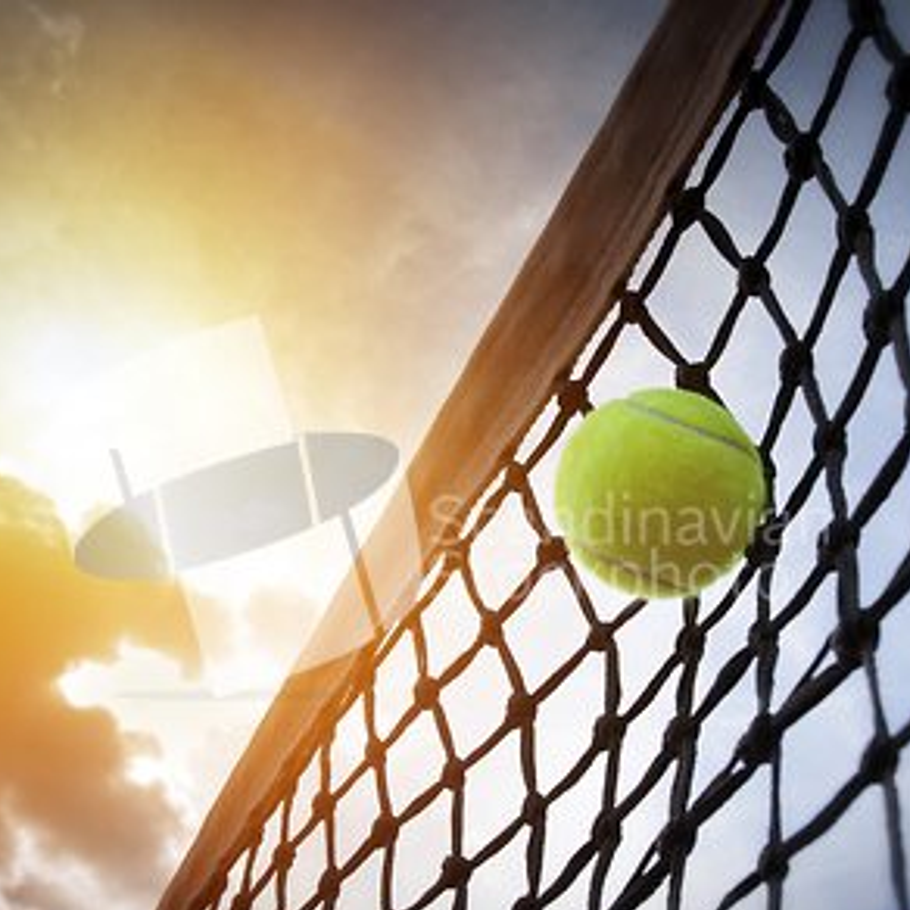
Set the gripper width for the tennis ball at (x=659, y=493): how wide is it? Measure in centimeters.
6.7 cm
From where this photo was taken, how far away is the tennis ball at (x=659, y=493)? Measure in centimeters.
28.0 cm
